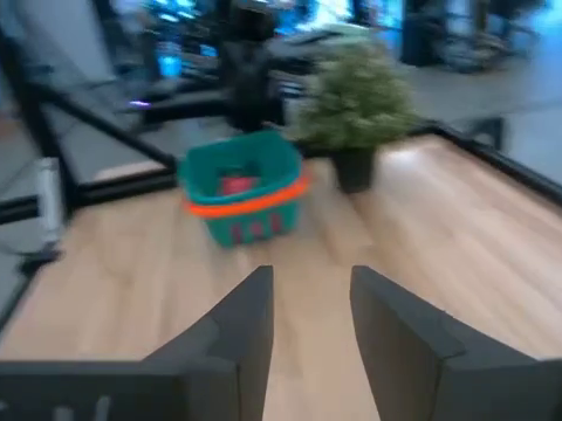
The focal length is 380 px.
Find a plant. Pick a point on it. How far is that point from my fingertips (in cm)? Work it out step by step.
Where the fingertips would meet: pixel (318, 277), depth ≈ 10.9 cm
Plant: pixel (356, 115), depth ≈ 50.0 cm
Ahead = object depth - fingertip depth = 50.0 - 10.9 = 39.1 cm
Right of the fingertips ≈ 8.9 cm
Down from the fingertips ≈ -14.8 cm
Straight-line distance = √(ahead² + right² + down²) = √(39.1² + 8.9² + (-14.8)²) = 42.7 cm
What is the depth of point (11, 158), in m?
3.835
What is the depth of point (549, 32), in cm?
478.2
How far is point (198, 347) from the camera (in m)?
0.061
